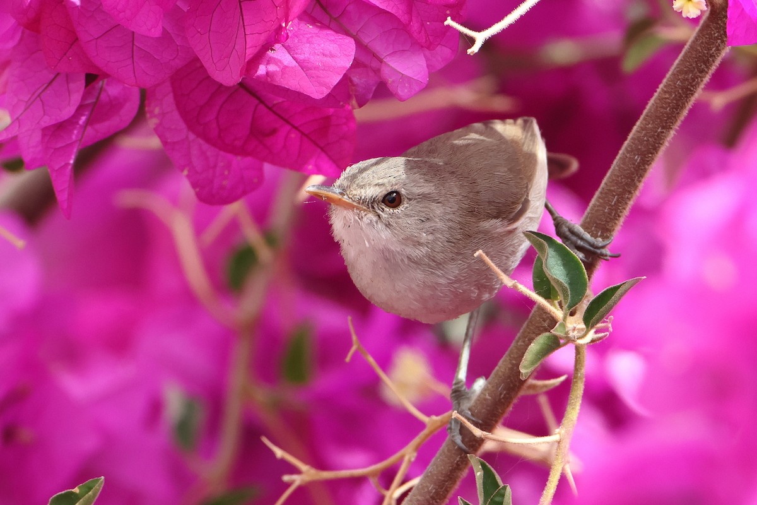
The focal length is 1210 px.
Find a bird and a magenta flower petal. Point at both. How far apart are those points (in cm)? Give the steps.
Bird: pixel (448, 226), depth ≈ 26.8 cm
Magenta flower petal: pixel (264, 124), depth ≈ 25.2 cm
Gap across the image ≈ 4.5 cm
Depth gap = 26.8 - 25.2 = 1.6 cm
Straight-line distance = √(gap across the image² + depth gap²) = √(4.5² + 1.6²) = 4.8 cm
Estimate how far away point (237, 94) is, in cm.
25.1
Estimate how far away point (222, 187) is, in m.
0.26
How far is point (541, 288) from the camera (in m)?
0.23
